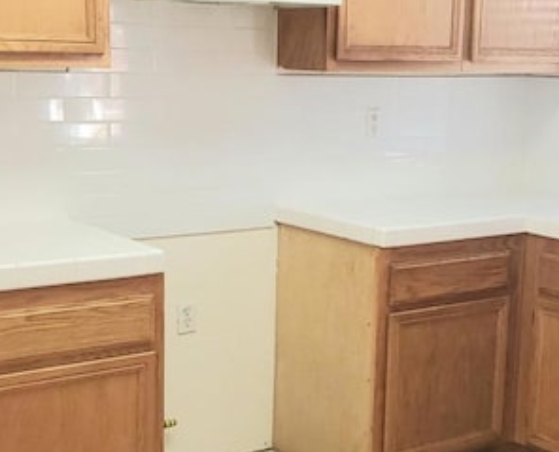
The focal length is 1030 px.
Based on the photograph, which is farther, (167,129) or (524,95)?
(524,95)

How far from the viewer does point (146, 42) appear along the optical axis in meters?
3.29

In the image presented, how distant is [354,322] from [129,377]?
0.84 meters

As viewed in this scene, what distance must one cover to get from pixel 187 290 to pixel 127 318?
717 mm

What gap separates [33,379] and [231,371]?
108 cm

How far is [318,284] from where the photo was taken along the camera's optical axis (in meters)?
3.50

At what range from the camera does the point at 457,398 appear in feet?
11.5

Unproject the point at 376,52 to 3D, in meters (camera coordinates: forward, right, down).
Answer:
(3.38, 0.32, -0.57)

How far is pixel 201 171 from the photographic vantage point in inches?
136

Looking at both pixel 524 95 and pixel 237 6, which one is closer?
pixel 237 6

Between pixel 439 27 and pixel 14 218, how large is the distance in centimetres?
153

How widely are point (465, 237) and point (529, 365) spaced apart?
21.9 inches

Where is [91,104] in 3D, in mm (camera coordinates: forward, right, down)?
(3240, -581, -376)

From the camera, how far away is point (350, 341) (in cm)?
338

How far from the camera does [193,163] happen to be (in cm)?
345

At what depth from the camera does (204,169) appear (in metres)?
3.47

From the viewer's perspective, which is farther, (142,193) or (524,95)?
(524,95)

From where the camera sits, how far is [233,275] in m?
3.59

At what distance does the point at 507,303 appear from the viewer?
11.7 feet

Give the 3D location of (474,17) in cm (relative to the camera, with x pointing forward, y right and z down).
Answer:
(357, 68, -73)

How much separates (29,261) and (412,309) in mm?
1270
